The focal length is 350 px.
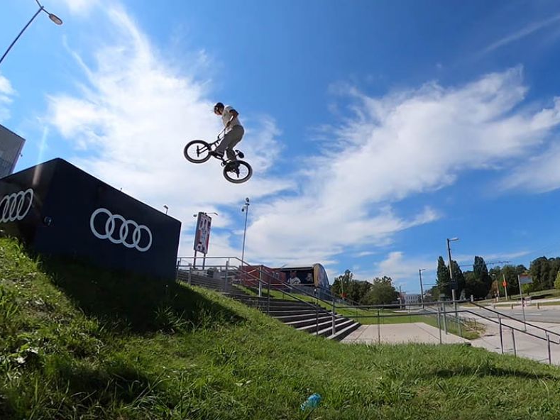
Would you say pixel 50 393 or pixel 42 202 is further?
pixel 42 202

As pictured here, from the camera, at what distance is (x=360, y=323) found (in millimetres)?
20942

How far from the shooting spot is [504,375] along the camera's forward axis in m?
4.96

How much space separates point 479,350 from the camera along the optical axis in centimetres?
840

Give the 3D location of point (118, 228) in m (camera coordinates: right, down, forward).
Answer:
(-3.58, 0.42, 8.07)

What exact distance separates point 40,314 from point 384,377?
14.3 ft

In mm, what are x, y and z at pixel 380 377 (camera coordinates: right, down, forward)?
(1419, 2345, 4863)

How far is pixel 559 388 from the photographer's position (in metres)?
4.39

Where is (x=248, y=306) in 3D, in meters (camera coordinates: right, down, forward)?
(-0.93, 2.94, 10.76)

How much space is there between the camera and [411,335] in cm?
1315

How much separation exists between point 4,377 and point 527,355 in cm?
1232

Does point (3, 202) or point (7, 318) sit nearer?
point (7, 318)

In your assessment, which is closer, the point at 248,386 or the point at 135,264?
the point at 248,386

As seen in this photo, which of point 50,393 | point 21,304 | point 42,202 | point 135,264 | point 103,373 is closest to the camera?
point 50,393

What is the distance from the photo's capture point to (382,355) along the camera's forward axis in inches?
271

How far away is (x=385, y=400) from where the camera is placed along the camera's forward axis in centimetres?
381

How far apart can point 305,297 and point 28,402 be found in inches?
966

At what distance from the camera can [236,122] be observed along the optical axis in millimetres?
9320

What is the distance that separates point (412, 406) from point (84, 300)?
4.42m

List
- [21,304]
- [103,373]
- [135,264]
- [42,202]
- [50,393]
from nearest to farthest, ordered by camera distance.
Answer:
[50,393] < [103,373] < [21,304] < [42,202] < [135,264]

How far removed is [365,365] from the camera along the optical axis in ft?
19.2

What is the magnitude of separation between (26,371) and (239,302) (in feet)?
26.2

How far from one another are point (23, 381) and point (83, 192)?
5.25 metres
